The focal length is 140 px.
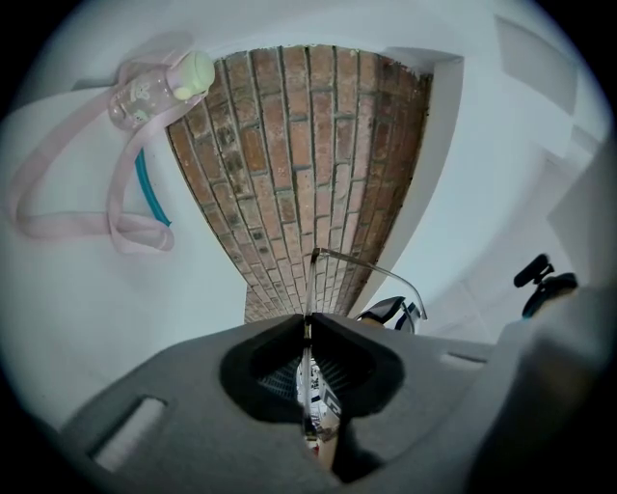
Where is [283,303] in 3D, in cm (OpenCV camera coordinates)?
(-17.0, 41.4, 98.6)

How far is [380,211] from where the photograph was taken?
542 mm

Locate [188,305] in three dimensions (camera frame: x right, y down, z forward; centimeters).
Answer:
(-30.7, 15.5, 29.7)

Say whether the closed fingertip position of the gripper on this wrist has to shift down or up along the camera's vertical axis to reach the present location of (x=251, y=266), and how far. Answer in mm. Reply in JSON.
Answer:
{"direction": "down", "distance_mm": 45}

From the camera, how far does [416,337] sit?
5.4 cm

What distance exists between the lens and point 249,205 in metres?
0.43

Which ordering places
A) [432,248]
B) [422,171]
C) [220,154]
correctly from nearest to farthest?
[220,154]
[422,171]
[432,248]

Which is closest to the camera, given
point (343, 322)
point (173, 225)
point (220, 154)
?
point (343, 322)

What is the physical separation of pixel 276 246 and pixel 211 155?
383mm

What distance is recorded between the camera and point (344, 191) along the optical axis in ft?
1.49

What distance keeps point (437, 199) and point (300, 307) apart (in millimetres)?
1082

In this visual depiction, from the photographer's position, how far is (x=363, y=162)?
1.282ft

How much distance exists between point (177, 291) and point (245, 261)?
0.34 metres

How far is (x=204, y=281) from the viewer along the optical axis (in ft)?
1.26

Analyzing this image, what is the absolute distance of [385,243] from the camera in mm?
699

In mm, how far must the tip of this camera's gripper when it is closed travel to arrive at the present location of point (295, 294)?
856

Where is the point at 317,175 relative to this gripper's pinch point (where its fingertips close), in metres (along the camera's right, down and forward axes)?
(0.021, -0.258, 0.289)

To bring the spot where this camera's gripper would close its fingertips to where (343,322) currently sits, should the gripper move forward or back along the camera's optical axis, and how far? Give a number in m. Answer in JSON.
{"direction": "back", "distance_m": 0.029}

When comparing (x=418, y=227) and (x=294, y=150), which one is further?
(x=418, y=227)

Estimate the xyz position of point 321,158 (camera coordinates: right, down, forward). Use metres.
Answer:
(0.038, -0.239, 0.366)

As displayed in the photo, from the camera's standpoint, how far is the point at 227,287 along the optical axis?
0.52 m

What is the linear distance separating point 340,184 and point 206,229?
18.21 inches

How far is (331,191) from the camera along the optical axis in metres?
0.45

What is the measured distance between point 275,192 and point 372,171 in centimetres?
31.4

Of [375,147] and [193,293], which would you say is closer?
[193,293]

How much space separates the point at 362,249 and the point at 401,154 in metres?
0.45

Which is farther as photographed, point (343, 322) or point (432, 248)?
point (432, 248)
